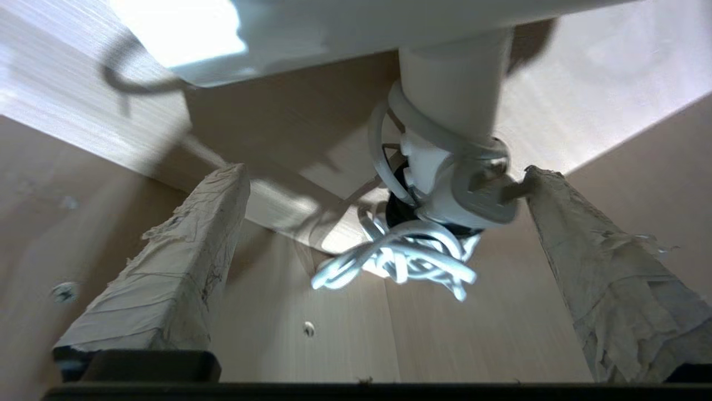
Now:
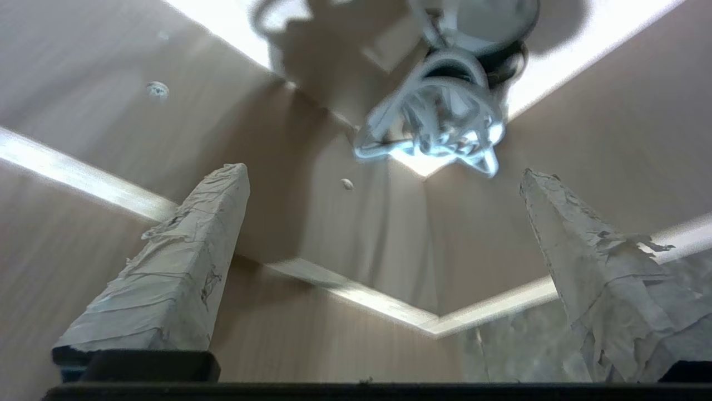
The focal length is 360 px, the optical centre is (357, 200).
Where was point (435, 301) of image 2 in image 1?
out of view
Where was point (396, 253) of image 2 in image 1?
hidden
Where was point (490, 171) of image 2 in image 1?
[460, 304]
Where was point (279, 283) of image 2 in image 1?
out of view
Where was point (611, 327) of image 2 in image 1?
on the gripper
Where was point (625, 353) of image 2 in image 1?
on the gripper
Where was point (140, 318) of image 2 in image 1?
on the gripper
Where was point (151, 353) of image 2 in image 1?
on the gripper
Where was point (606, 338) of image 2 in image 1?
on the gripper
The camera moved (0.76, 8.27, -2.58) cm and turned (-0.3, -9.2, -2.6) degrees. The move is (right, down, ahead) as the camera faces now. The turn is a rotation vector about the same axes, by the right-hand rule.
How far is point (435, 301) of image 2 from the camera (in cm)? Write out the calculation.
In image 1: out of view, so can't triangulate
Depth by eye ≈ 22.3 cm
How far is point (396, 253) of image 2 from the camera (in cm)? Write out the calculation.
In image 1: hidden, so can't triangulate
Depth by eye ≈ 22.3 cm
